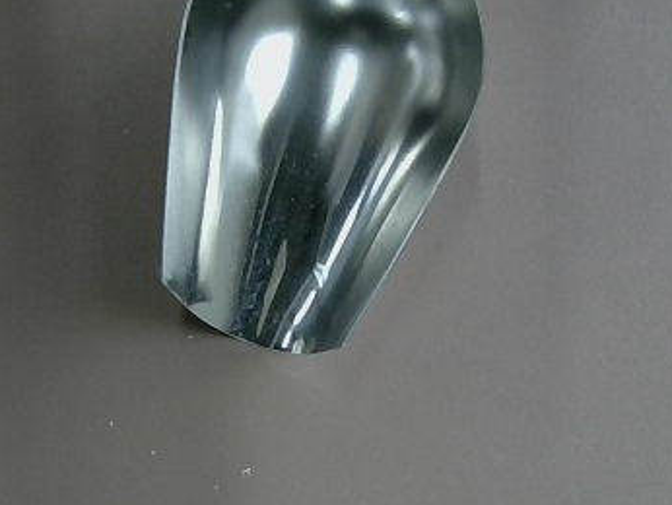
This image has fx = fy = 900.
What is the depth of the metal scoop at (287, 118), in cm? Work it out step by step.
True span ≈ 9.3 cm
Endpoints: (173, 99), (455, 146)
Apparent span = √((455 - 173)² + (146 - 99)²) = 286 px
Distance from the camera = focal length · true span / apparent span = 900 · 9.3 / 286 = 29.3 cm
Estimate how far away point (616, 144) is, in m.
0.321
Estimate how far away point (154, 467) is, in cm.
33.3
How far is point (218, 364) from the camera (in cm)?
33.0
